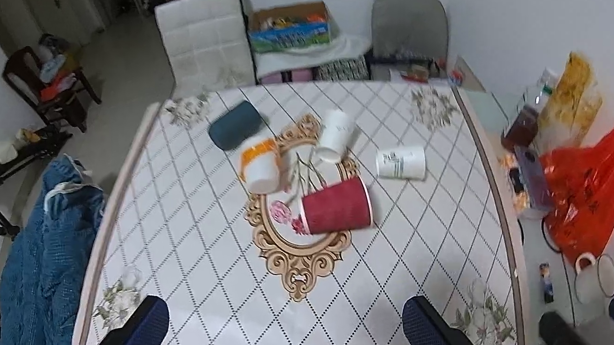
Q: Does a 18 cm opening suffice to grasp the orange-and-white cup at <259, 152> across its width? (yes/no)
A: Yes.
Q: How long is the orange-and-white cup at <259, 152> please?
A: My estimate is 11.4 cm.
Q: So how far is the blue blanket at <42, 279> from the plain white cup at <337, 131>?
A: ~114.5 cm
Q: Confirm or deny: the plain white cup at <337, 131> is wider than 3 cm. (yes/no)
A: Yes.
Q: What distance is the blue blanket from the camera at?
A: Approximately 79.0 cm.
